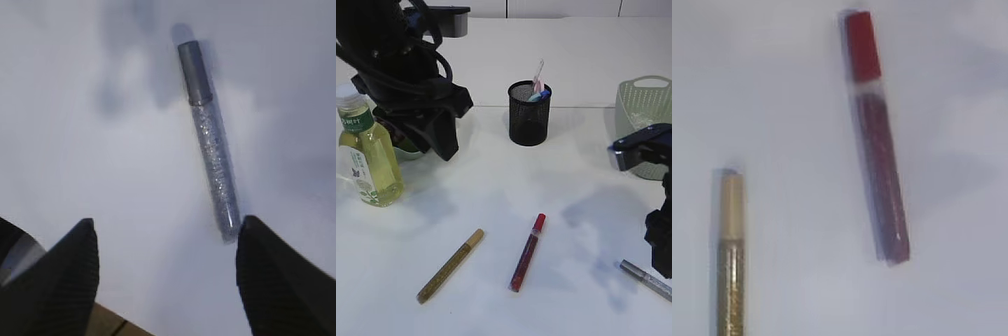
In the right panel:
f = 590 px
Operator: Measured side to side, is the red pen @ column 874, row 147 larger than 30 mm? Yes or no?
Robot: No
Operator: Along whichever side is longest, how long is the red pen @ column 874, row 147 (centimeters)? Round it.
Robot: 13 cm
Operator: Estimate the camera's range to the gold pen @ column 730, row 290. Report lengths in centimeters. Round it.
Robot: 30 cm
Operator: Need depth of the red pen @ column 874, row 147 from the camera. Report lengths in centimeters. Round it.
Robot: 30 cm
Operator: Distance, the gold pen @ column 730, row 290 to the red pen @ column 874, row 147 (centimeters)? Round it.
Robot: 10 cm
